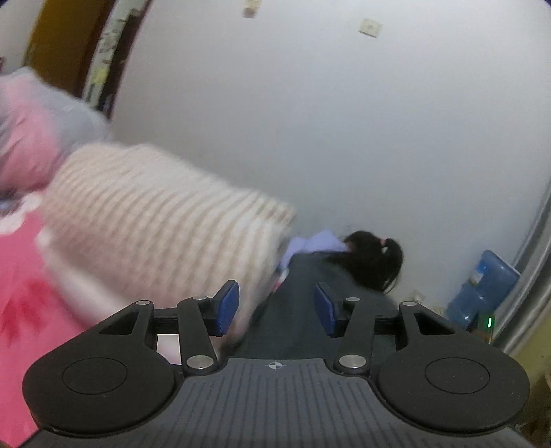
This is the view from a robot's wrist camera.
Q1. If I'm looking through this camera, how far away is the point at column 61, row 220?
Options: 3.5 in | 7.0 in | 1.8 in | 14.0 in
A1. 7.0 in

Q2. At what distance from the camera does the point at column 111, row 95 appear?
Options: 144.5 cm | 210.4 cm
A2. 144.5 cm

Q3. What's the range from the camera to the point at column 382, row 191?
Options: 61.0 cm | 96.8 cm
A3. 96.8 cm

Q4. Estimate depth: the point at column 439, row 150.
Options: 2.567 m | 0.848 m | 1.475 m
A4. 0.848 m

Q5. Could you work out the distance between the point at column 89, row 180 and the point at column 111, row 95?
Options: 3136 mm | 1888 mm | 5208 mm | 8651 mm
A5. 1888 mm

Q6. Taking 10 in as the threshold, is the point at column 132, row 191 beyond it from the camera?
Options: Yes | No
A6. No

